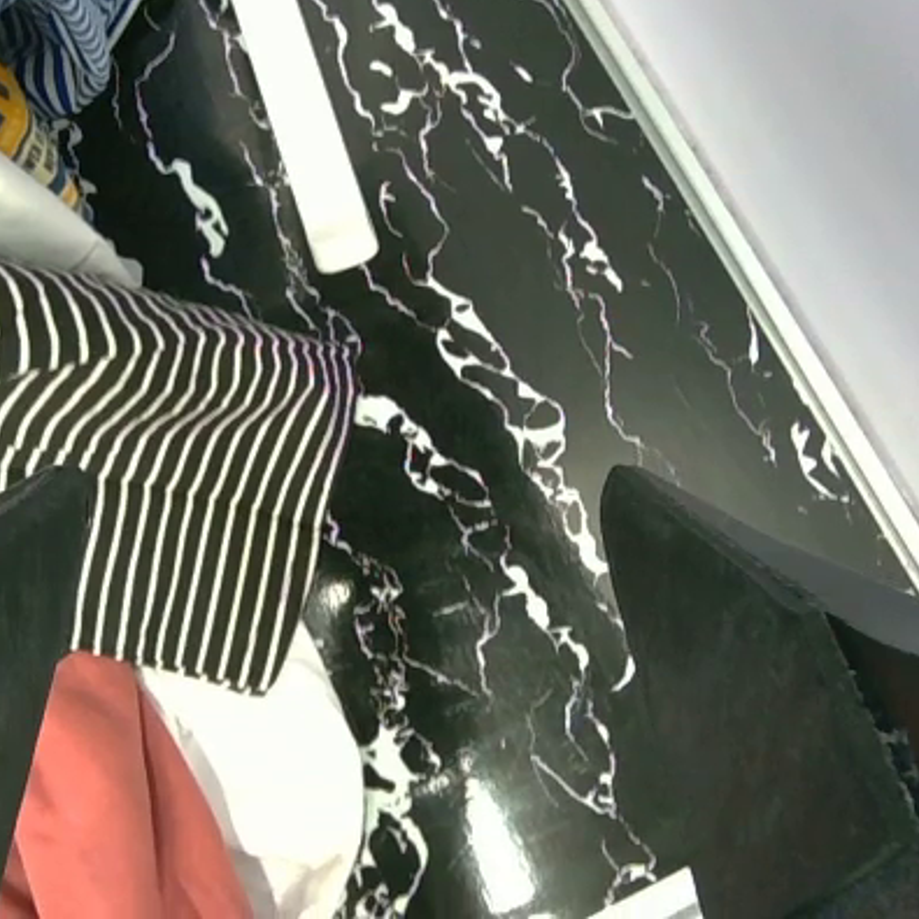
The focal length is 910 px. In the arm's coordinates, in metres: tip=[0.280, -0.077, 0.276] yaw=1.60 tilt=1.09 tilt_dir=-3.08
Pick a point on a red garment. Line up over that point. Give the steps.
Red garment: at (117, 831)
Where the gripper would land: (382, 542)
Error right in the image ≈ -0.099 m
Error up in the image ≈ -0.109 m
Image right, in the arm's axes = (cos(yaw), sin(yaw)) = (cos(1.60), sin(1.60)) = (-0.029, 1.000)
Image up, in the arm's axes = (-sin(yaw), cos(yaw)) = (-1.000, -0.029)
Move = error right × image right + error up × image up = -0.099 × (-0.029, 1.000) + (-0.109) × (-1.000, -0.029) = (0.112, -0.096) m
Goal = tip + move = (0.280, -0.077) + (0.112, -0.096) = (0.392, -0.173) m
Distance to move = √(0.112² + (-0.096)²) = 0.148 m
Lined up before the move (within 0.02 m)? 0.148 ≥ 0.02, so no
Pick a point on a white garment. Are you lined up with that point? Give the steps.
White garment: at (278, 766)
Where the gripper would land: (382, 542)
Error right in the image ≈ -0.045 m
Error up in the image ≈ -0.094 m
Image right, in the arm's axes = (cos(yaw), sin(yaw)) = (cos(1.60), sin(1.60)) = (-0.029, 1.000)
Image up, in the arm's axes = (-sin(yaw), cos(yaw)) = (-1.000, -0.029)
Move = error right × image right + error up × image up = -0.045 × (-0.029, 1.000) + (-0.094) × (-1.000, -0.029) = (0.095, -0.042) m
Goal = tip + move = (0.280, -0.077) + (0.095, -0.042) = (0.375, -0.119) m
Distance to move = √(0.095² + (-0.042)²) = 0.104 m
Lined up (within 0.02 m)? 0.104 ≥ 0.02, so no
